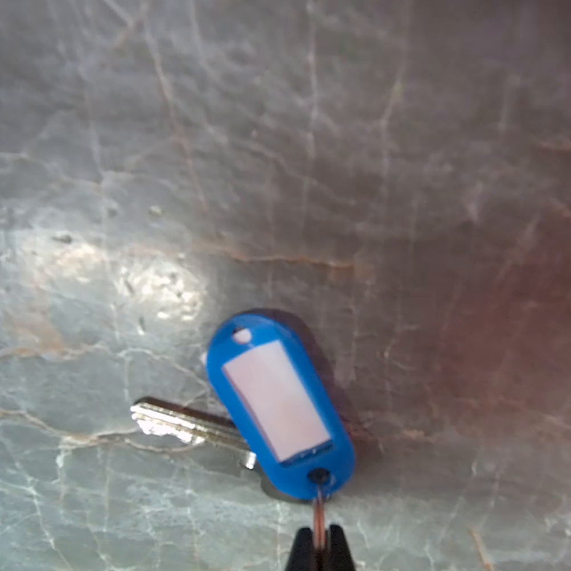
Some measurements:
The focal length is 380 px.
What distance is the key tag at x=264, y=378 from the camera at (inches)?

approximately 3.3 in

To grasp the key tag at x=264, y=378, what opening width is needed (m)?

approximately 0.022 m

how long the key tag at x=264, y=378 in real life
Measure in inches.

approximately 1.9 in

